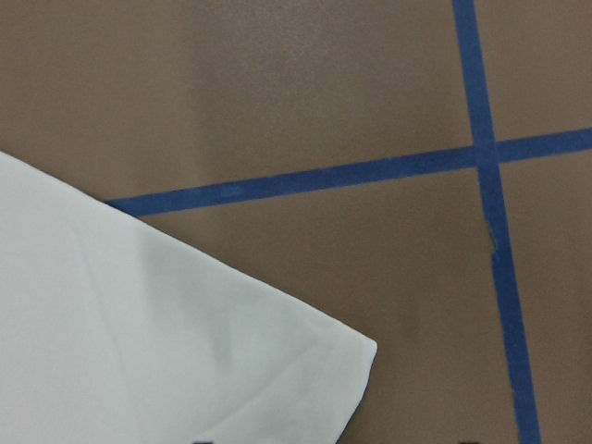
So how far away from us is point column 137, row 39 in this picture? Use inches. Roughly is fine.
8 inches.
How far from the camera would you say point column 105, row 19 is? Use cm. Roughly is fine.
21 centimeters.
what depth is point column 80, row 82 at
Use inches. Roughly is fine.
8 inches.
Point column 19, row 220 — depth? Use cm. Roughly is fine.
21 centimeters.
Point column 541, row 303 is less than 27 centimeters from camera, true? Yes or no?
Yes.
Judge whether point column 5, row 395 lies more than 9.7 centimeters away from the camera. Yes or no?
Yes.
